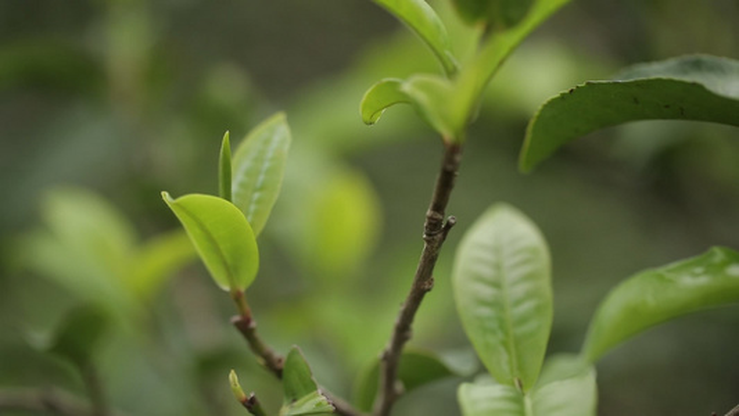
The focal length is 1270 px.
- point column 434, row 226 range from camera (metres): 0.272
- 3D dist the green leaf near column 505, row 294 to point column 512, row 291 (metres): 0.002
- spatial distance point column 203, row 214 to point column 628, row 296 (metres): 0.105
